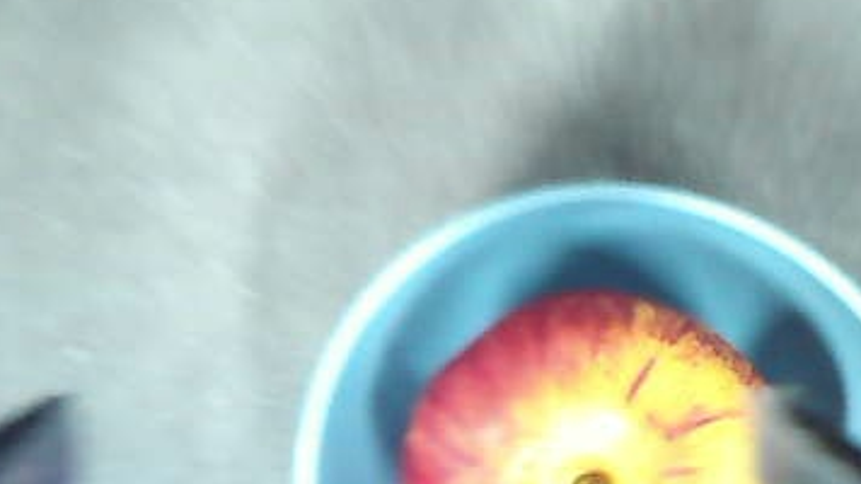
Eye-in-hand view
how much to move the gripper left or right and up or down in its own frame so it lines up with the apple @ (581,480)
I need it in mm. Move the gripper 28 mm right and 41 mm down.
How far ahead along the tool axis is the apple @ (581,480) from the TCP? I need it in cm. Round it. Close to 5 cm.
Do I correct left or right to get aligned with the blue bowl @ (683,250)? Right, as far as I can tell.
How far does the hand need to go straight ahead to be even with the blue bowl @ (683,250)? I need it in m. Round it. Still 0.09 m.
